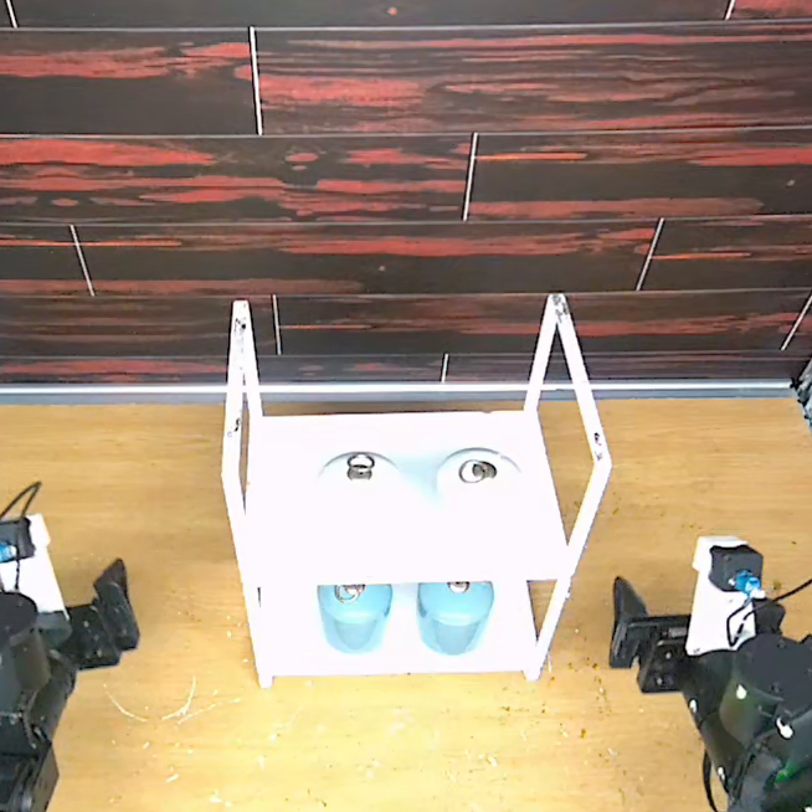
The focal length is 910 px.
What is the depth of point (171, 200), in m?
1.012
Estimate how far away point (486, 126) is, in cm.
95.3
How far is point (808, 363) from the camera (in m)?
1.244
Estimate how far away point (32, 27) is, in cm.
87.0
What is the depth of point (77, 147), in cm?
96.5
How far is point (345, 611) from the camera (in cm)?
90.6
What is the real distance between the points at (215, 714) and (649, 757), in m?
0.446
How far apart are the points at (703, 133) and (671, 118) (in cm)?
4.3
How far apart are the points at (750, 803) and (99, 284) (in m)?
0.894
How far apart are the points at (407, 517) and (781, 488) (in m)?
0.519
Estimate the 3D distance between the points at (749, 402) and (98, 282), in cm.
87.4
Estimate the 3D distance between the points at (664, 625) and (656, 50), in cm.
56.0
